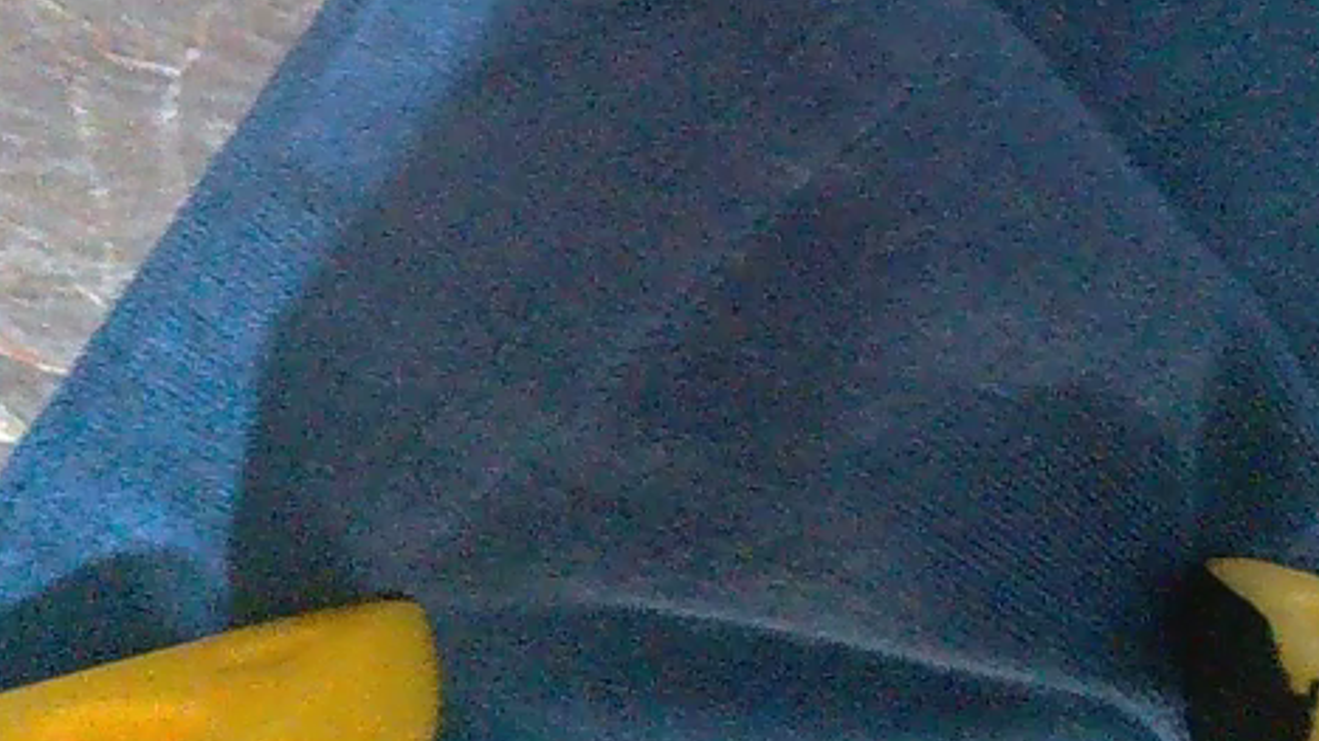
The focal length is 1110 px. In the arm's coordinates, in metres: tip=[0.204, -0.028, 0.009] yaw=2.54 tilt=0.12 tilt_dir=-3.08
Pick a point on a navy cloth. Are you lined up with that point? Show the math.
Navy cloth: at (1001, 102)
Where the gripper would land: (795, 604)
Gap right in the image ≈ 0.017 m
Gap up in the image ≈ 0.043 m
Image right, in the arm's axes = (cos(yaw), sin(yaw)) = (cos(2.54), sin(2.54)) = (-0.824, 0.566)
Image up, in the arm's axes = (-sin(yaw), cos(yaw)) = (-0.566, -0.824)
Move = gap right × image right + gap up × image up = 0.017 × (-0.824, 0.566) + 0.043 × (-0.566, -0.824) = (-0.038, -0.026) m
New position = tip + move = (0.204, -0.028) + (-0.038, -0.026) = (0.166, -0.054) m
Distance to move = √((-0.038)² + (-0.026)²) = 0.046 m
Lined up (within 0.02 m)? 0.046 ≥ 0.02, so no
